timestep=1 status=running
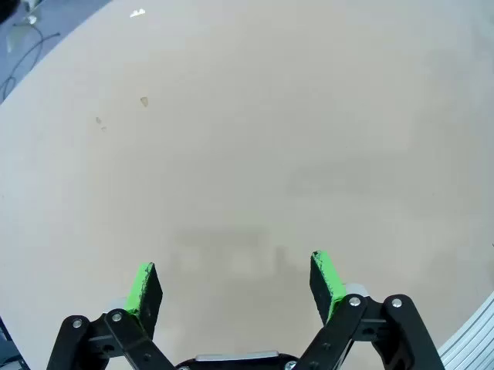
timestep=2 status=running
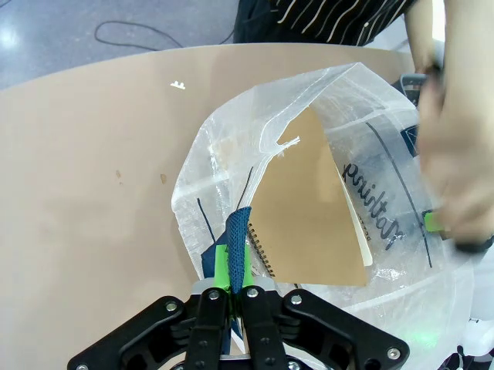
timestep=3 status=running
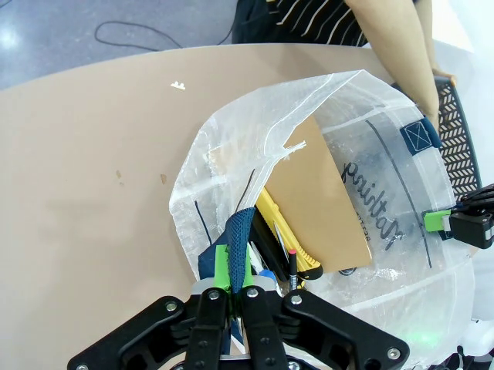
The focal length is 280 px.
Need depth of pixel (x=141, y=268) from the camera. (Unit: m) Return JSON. {"result_m": 0.332}
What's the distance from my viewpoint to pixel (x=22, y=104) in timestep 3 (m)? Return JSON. {"result_m": 0.285}
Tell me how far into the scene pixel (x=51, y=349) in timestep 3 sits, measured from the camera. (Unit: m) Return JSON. {"result_m": 0.269}
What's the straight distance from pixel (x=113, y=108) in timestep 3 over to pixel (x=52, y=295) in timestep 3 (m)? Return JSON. {"result_m": 0.265}
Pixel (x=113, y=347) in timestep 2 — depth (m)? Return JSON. {"result_m": 0.077}
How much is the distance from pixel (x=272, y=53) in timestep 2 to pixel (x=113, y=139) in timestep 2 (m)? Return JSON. {"result_m": 0.294}
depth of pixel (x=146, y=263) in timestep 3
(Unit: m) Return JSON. {"result_m": 0.334}
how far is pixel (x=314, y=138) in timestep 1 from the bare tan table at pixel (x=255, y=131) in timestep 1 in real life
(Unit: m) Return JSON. {"result_m": 0.057}
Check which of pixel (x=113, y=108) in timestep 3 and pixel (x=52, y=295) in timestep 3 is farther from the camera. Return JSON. {"result": "pixel (x=113, y=108) in timestep 3"}
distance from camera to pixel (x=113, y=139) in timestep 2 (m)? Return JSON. {"result_m": 0.334}
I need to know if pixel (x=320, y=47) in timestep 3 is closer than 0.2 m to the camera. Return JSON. {"result": false}
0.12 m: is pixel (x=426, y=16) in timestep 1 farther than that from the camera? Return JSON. {"result": true}
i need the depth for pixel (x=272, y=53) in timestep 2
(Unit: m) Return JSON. {"result_m": 0.432}
